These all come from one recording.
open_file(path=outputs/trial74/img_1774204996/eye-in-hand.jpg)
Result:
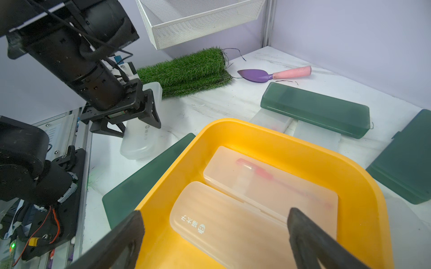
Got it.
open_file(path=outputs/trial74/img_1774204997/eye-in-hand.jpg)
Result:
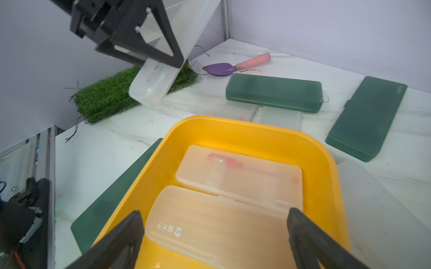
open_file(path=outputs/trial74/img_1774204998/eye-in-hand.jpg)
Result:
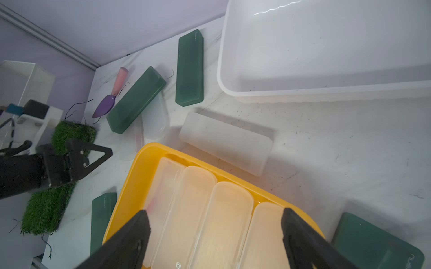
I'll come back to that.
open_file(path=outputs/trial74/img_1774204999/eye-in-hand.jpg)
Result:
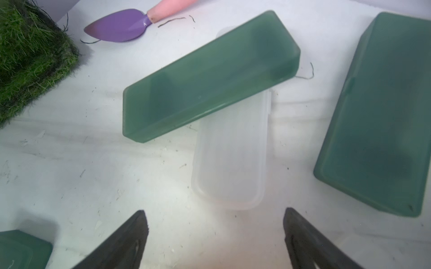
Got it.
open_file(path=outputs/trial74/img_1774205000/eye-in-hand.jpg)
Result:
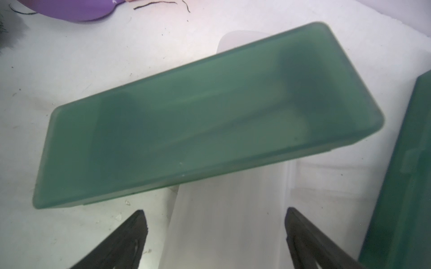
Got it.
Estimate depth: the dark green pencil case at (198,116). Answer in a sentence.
The camera sees the dark green pencil case at (198,116) at a depth of 92 millimetres.
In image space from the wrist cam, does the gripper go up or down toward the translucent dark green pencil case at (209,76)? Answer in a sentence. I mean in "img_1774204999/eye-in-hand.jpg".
In the camera picture, the vertical way to aim at the translucent dark green pencil case at (209,76) is up.
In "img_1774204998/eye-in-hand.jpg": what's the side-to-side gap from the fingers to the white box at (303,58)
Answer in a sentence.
The arm's lateral step to align the jaws with the white box at (303,58) is 172 millimetres to the right.
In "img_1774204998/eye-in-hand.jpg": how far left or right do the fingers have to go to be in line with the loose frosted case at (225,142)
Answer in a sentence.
Lining my fingers up with the loose frosted case at (225,142) takes a sideways move of 24 millimetres to the right.
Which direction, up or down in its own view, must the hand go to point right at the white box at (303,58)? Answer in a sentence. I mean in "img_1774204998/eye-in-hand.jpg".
Seen from the hand camera, aiming at the white box at (303,58) calls for a shift up.
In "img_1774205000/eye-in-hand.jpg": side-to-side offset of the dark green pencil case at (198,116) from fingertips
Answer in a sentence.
The lateral shift required before the jaws line up with the dark green pencil case at (198,116) is 9 millimetres to the left.
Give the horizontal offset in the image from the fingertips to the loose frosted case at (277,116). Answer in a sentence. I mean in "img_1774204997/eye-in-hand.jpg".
Centering the tool tip on the loose frosted case at (277,116) calls for a sideways translation of 137 millimetres to the right.
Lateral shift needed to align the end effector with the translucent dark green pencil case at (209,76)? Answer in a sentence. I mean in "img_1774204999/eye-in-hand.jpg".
Relative to the jaws, the side-to-side position of the translucent dark green pencil case at (209,76) is 4 millimetres to the left.
